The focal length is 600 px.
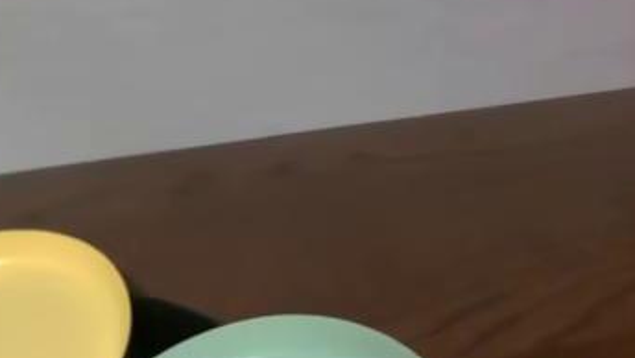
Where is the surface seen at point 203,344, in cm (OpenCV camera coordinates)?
(-5.9, 8.6, 30.2)

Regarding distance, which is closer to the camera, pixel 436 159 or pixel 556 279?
pixel 556 279

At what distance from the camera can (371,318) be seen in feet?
1.19

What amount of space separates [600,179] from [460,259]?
16.7 cm

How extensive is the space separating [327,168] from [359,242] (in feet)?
0.40

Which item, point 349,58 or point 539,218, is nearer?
point 539,218

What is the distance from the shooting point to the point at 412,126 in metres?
0.62

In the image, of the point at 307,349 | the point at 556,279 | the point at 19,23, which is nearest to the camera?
the point at 307,349

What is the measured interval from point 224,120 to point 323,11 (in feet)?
0.46

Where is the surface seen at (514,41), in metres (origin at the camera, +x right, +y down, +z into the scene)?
(0.192, -0.134, 0.617)

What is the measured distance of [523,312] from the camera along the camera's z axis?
14.33 inches

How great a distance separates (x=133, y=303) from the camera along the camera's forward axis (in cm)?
37.1

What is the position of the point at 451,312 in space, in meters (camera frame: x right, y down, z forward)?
(0.080, 0.081, 0.365)

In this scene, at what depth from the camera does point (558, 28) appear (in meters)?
0.62

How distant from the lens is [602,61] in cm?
64.6

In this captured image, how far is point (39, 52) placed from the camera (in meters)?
0.53

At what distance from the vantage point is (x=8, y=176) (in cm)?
56.0

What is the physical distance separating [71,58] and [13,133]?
95 millimetres

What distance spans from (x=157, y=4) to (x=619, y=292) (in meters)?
0.42

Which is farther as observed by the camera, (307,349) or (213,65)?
(213,65)

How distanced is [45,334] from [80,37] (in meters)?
0.30

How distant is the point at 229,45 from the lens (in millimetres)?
559

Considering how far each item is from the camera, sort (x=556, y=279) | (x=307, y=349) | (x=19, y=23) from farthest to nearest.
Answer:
(x=19, y=23) → (x=556, y=279) → (x=307, y=349)
